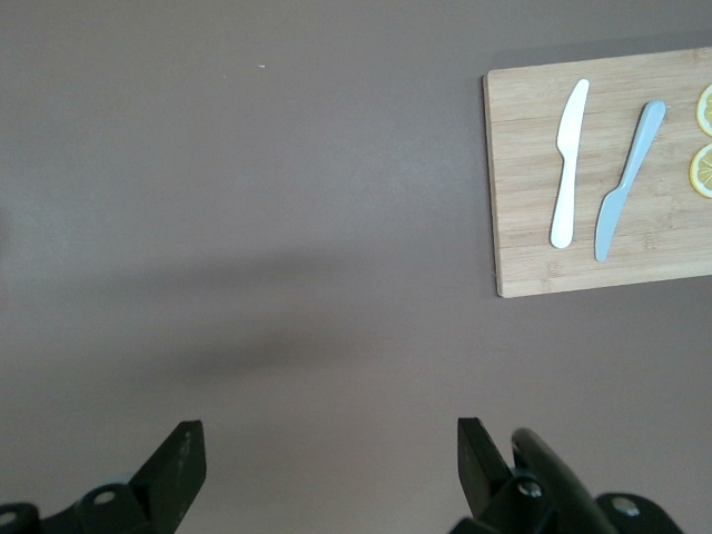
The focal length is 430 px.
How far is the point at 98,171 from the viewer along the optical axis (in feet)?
1.467

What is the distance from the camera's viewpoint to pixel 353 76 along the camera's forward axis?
443mm

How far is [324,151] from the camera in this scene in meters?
0.452

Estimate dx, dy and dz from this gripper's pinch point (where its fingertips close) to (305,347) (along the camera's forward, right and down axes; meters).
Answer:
(0.315, -0.048, 0.028)

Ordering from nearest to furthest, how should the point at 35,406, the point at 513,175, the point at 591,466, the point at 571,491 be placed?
the point at 571,491 < the point at 513,175 < the point at 35,406 < the point at 591,466

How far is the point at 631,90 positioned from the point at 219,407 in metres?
0.558

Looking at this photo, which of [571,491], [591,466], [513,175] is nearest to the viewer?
[571,491]

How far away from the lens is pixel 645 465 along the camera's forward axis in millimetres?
510

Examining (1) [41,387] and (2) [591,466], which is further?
(2) [591,466]

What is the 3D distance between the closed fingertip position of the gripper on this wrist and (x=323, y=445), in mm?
361

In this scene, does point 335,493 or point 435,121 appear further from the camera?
point 335,493

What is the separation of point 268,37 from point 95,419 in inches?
18.04

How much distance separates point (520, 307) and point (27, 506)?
460 millimetres

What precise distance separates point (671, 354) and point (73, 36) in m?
0.732

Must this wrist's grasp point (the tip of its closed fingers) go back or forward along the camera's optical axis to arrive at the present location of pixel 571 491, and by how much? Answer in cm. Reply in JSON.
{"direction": "back", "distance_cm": 6.2}

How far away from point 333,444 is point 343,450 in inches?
0.53

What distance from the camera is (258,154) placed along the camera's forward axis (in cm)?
45.0

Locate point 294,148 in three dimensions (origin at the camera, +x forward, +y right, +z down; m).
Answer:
(0.451, -0.067, -0.126)

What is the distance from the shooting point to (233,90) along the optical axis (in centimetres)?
44.1

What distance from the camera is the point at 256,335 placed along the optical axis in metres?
0.475

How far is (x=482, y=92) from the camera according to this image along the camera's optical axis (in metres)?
0.450

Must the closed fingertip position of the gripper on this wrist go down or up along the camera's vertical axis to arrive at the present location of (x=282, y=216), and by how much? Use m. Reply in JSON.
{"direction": "up", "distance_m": 0.116}

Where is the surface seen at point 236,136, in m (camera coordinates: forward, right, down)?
(0.447, -0.127, -0.138)

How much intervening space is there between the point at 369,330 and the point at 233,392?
169 mm

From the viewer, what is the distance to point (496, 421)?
0.497 m

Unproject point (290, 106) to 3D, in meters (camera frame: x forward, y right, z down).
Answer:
(0.445, -0.070, -0.169)
